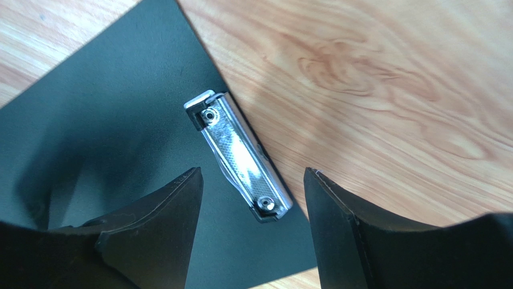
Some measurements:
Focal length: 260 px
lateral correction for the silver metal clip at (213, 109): Left
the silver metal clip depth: 16.0 centimetres
